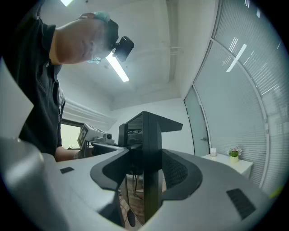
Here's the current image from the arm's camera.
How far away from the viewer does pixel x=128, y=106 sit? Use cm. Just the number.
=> 287.1
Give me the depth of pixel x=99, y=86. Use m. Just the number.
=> 2.505
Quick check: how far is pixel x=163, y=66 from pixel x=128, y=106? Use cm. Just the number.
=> 207.1
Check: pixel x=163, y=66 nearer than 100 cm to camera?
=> no
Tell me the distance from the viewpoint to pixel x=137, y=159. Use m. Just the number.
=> 0.089
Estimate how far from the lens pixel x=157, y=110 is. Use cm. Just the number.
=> 247.8
